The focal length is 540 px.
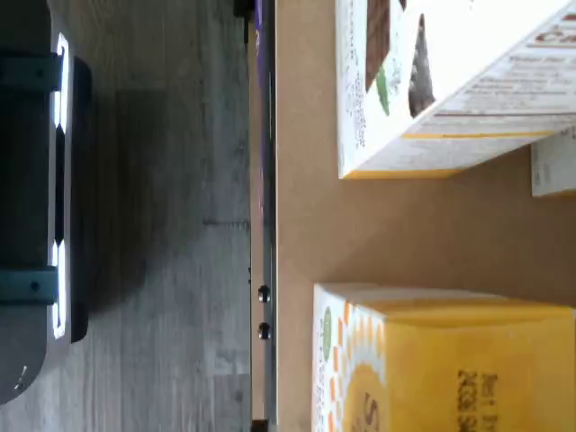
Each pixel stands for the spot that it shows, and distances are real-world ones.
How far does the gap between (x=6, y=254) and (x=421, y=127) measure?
596 mm

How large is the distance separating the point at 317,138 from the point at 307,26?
0.175ft

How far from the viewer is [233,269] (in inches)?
38.22

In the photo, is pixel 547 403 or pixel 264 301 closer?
pixel 547 403

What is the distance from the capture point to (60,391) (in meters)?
0.929

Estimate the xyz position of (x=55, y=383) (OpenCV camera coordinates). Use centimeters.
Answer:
(-40.8, 26.8, 92.9)

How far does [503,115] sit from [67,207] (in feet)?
2.118

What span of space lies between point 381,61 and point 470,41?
0.210ft

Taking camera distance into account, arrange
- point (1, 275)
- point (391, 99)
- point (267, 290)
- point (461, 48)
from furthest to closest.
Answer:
point (1, 275), point (267, 290), point (391, 99), point (461, 48)

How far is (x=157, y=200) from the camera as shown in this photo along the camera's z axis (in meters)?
0.965

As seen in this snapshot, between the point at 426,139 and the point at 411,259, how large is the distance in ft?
0.332

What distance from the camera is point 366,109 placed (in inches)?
7.56

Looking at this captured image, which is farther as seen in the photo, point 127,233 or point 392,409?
point 127,233

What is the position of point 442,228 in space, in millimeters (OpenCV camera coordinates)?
(70, 1, 260)

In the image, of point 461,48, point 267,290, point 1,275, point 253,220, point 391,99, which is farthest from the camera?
point 253,220

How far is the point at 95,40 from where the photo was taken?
0.972 meters

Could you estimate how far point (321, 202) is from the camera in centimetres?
25.5

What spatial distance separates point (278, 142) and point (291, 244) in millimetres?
48

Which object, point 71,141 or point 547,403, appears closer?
point 547,403

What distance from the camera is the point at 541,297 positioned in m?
0.263

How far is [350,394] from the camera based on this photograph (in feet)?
0.502

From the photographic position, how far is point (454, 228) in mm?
260

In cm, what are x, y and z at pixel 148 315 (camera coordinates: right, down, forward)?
(-25.7, 15.6, 95.1)
